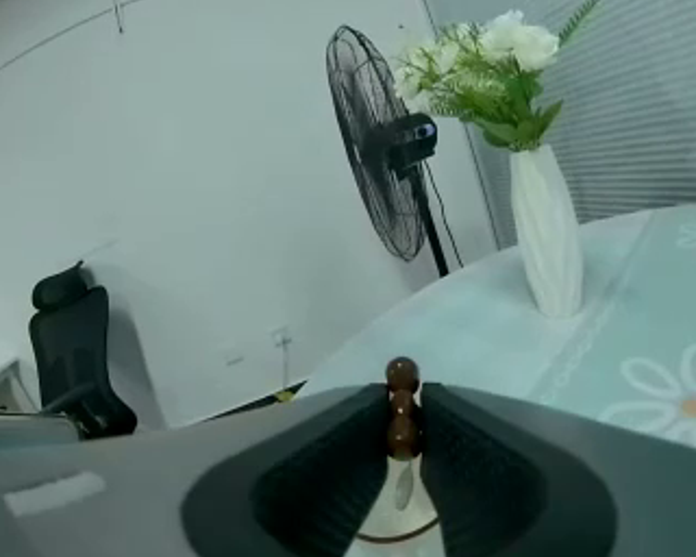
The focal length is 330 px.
Which is the more faraway one, pixel x=373, y=253 or pixel x=588, y=286?
Answer: Pixel x=373, y=253.
Which is the more faraway one, pixel x=640, y=114 or pixel x=375, y=175?
Answer: Pixel x=375, y=175.
Which is the more faraway one, pixel x=418, y=186 or pixel x=294, y=162?
Answer: Pixel x=294, y=162.
